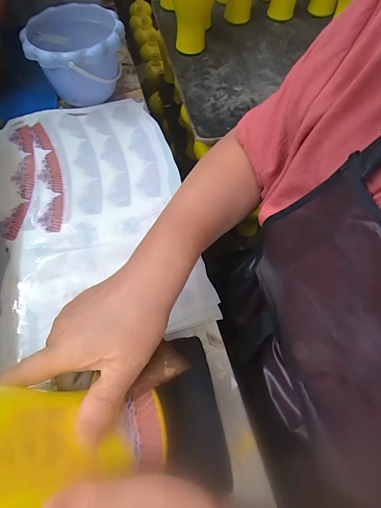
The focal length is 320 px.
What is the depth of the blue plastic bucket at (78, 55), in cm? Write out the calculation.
Edge pixels: (19, 37), (124, 37)
Physical size ≈ 18.0 cm
Size in pixels = 124 - 19 = 105 px
Distance from the camera = focal length × physical size / size in pixels = 320 × 18.0 / 105 = 54.9 cm
